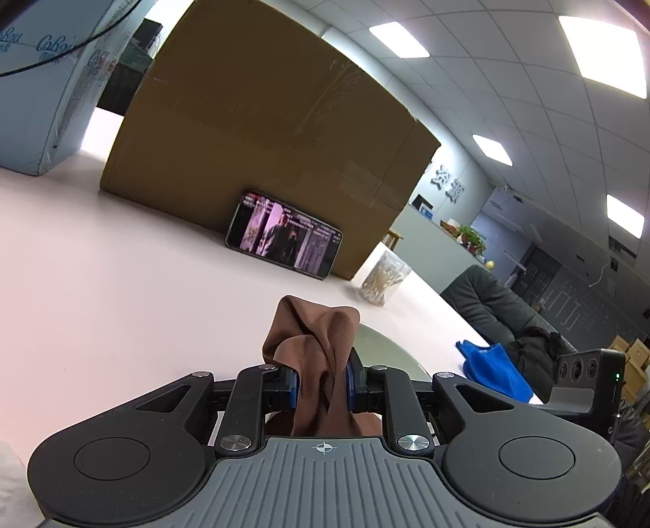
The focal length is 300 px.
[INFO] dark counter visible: no
